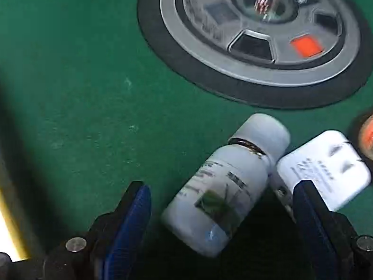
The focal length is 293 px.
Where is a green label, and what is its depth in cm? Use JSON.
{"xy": [220, 187], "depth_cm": 13.8}
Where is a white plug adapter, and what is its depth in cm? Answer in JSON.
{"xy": [323, 172], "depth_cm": 15.1}
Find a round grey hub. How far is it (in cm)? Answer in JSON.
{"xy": [259, 17], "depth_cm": 25.3}
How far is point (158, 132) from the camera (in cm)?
18.3
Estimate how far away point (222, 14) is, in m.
0.25
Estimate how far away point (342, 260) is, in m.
0.07
